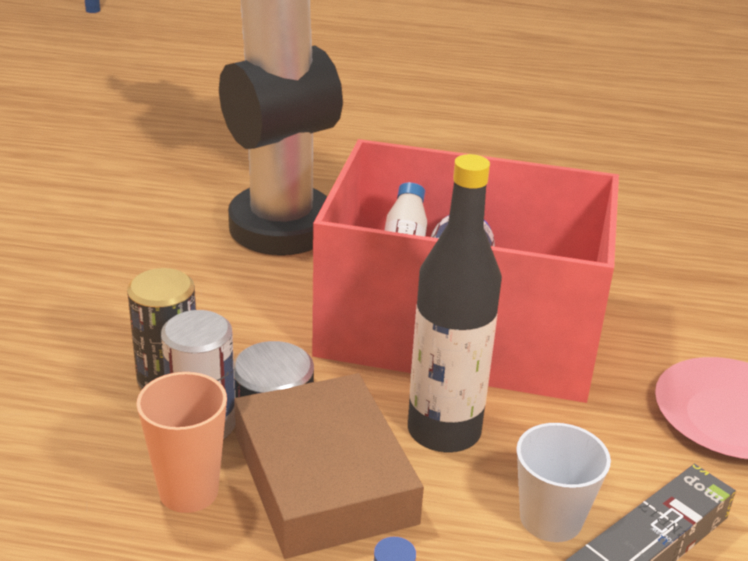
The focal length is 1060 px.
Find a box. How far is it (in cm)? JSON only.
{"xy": [326, 464], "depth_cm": 95.1}
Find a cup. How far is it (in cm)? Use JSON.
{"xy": [188, 447], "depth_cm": 90.6}
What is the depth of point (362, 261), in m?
1.078
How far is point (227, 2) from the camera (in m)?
2.096
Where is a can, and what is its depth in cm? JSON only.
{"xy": [271, 368], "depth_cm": 108.5}
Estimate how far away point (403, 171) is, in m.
1.233
